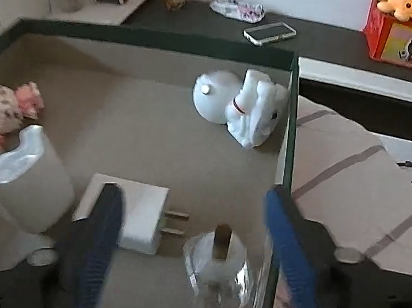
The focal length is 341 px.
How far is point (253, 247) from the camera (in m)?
0.193
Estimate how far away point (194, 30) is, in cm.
105.3
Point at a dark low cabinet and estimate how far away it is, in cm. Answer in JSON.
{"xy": [337, 50], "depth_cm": 98.9}
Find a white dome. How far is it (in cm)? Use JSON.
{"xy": [215, 97], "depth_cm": 24.8}
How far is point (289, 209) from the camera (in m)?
0.100
